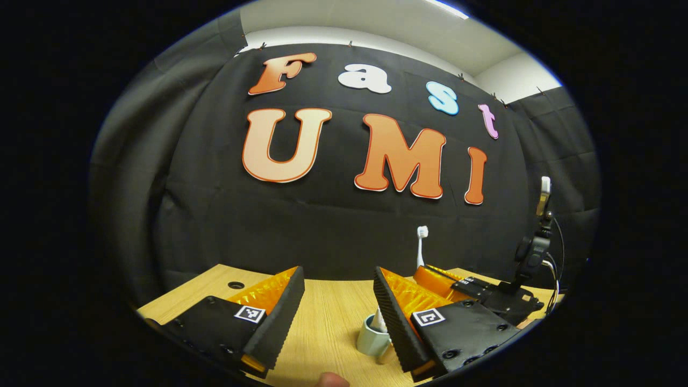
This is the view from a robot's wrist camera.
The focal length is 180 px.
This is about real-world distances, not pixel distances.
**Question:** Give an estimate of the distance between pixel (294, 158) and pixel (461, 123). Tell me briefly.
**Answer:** I get 94.0 cm.

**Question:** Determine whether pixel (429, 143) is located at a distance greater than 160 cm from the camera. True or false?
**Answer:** false

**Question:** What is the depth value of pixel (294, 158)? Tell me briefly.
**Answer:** 57.3 cm.

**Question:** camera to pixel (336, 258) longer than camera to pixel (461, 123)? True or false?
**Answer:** false

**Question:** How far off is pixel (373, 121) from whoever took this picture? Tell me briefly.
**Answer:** 62.5 cm from the camera.

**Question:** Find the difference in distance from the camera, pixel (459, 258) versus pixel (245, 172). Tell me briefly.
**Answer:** 15.3 cm more distance.

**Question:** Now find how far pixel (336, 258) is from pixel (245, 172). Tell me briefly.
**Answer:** 48.9 cm or so.

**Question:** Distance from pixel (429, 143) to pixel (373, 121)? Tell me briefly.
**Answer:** Around 27.6 cm.

